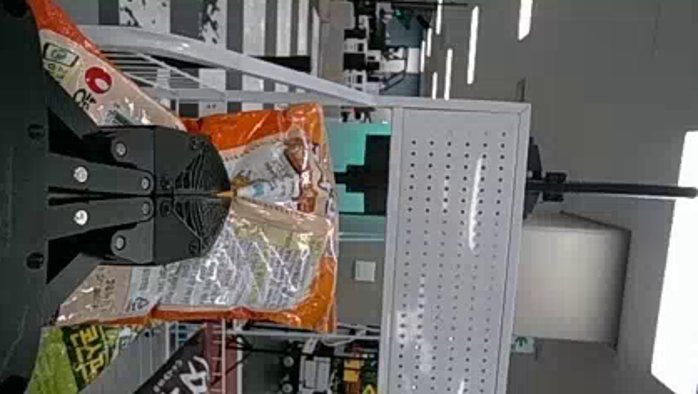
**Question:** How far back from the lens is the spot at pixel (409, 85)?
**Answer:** 8.7 m, roughly.

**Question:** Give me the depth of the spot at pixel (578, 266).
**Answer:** I'd say 2.1 m.

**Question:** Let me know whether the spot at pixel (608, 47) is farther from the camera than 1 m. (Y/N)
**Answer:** Y

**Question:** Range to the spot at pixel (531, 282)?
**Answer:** The depth is 2.2 m.

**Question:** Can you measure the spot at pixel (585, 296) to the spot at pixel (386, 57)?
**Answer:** Around 7.9 m, point to point.

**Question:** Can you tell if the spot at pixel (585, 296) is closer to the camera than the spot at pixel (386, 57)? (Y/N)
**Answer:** Y

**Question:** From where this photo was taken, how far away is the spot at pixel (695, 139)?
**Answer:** Approximately 1.6 m.

